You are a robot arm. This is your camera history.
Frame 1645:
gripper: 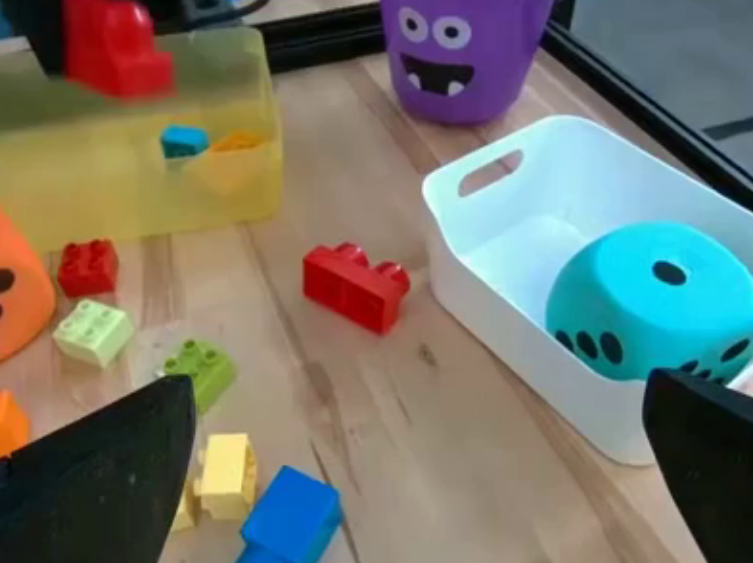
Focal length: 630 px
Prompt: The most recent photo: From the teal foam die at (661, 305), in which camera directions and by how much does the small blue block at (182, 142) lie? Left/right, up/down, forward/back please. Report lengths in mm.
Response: left by 283, then up by 123, then forward by 186

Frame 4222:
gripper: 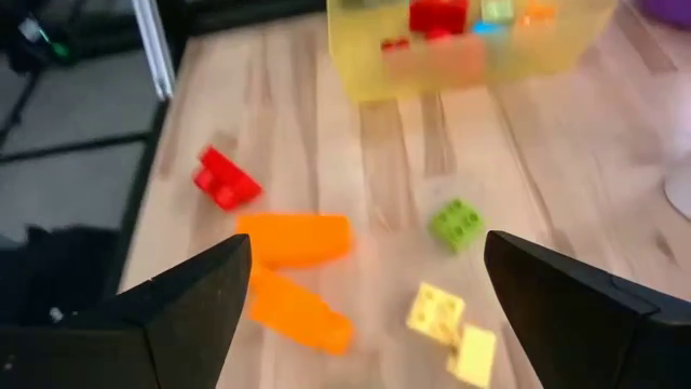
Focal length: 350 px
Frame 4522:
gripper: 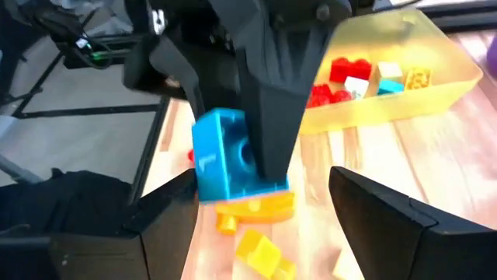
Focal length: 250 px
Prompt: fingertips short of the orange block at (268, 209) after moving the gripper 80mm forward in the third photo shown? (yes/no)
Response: yes

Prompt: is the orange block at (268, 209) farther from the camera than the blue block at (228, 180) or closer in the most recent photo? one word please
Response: farther

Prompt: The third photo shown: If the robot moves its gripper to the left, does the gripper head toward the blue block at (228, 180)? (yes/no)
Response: yes

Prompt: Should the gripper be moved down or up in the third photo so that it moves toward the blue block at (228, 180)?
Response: up

